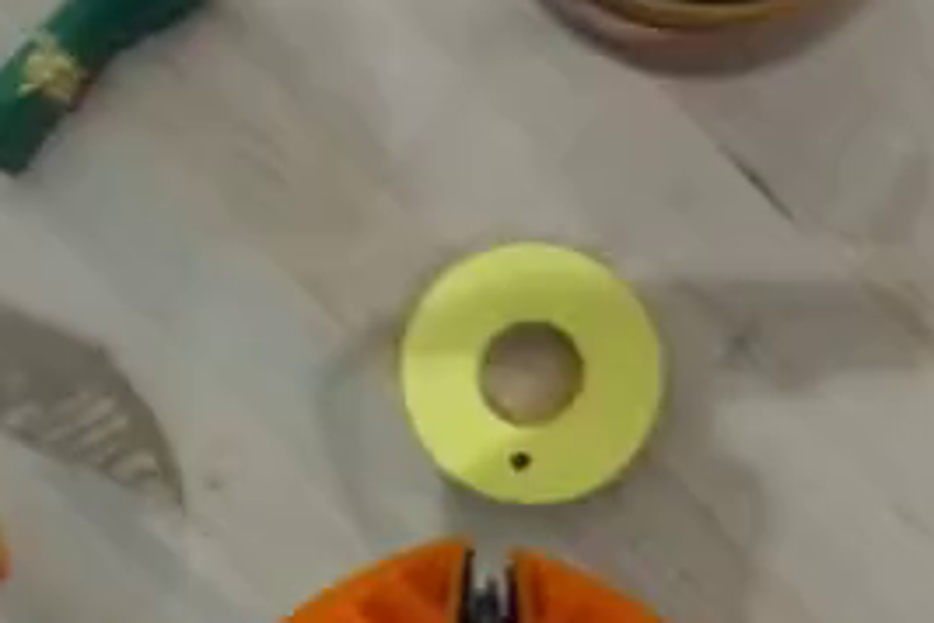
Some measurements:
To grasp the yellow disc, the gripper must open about 0.088 m.
